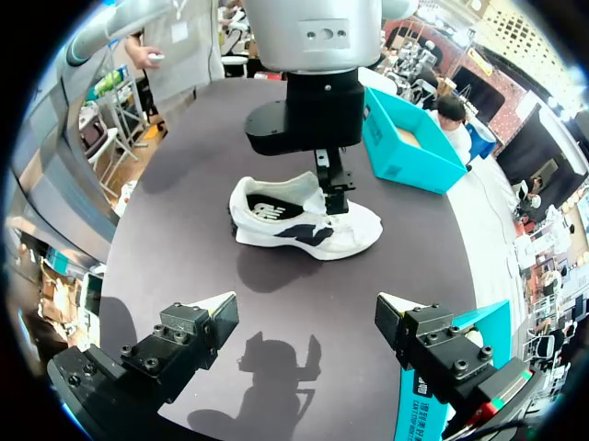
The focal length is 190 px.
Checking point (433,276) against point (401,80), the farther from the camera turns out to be point (401,80).
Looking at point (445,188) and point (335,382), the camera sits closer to point (335,382).
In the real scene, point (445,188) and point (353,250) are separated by 45.4cm, point to point.
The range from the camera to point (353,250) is 35.6cm.
